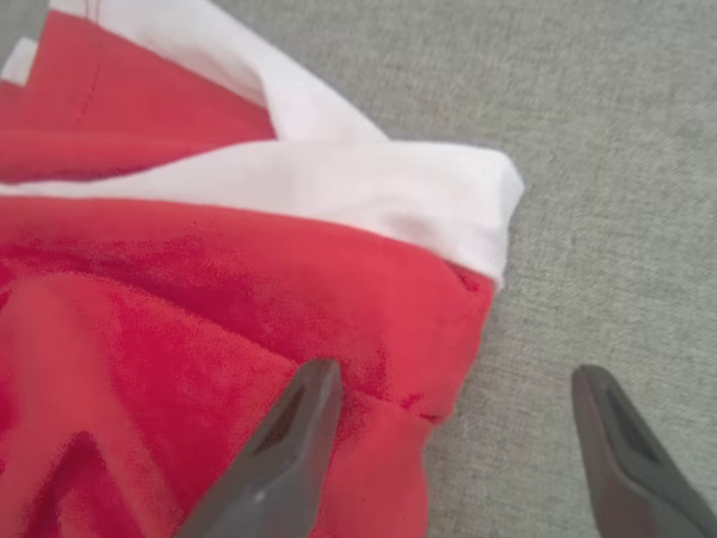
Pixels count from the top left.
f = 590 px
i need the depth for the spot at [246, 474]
8.1 centimeters

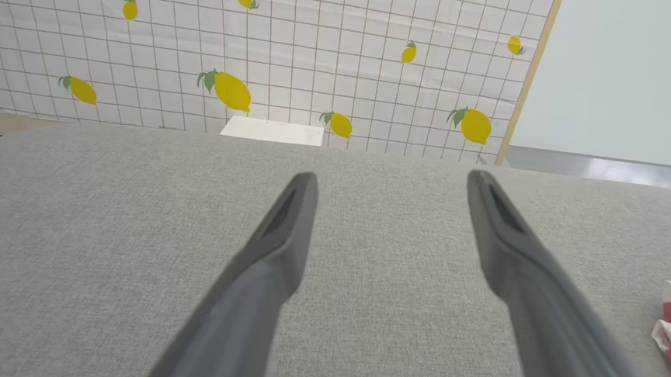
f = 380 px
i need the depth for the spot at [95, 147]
37.2 centimeters

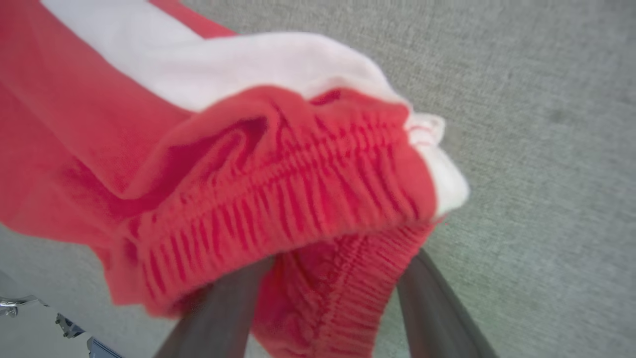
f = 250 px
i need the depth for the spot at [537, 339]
8.6 centimeters

